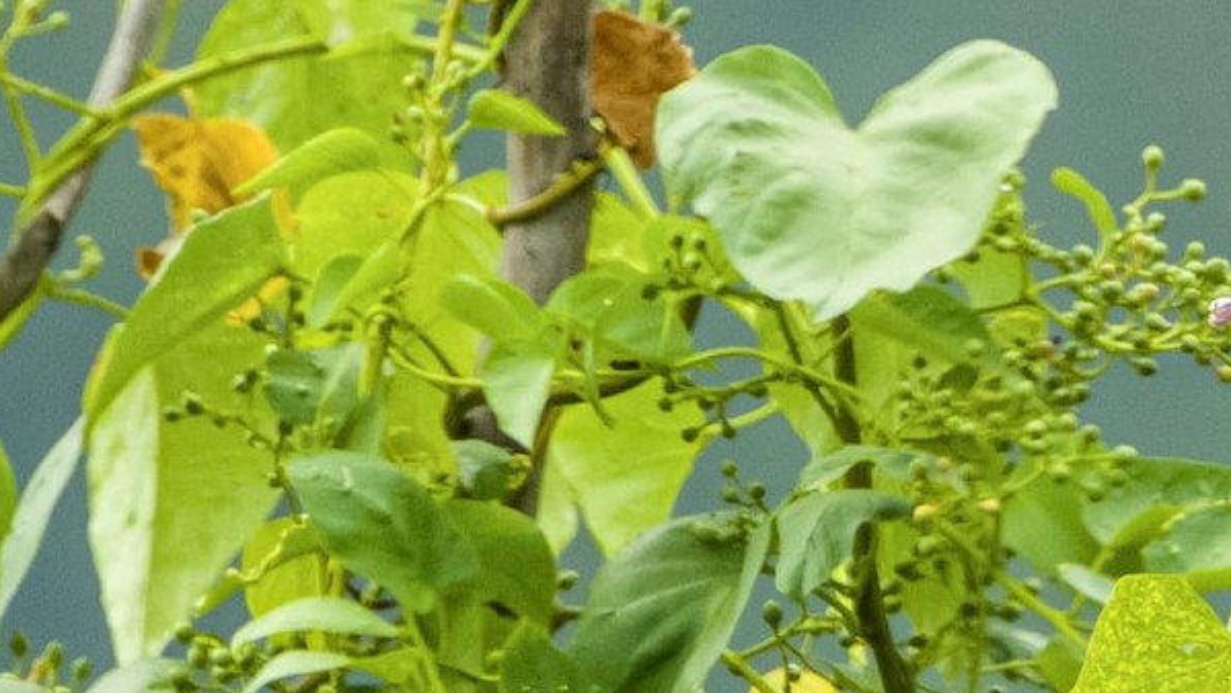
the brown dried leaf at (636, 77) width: 3 centimetres
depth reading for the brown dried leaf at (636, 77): 119 centimetres
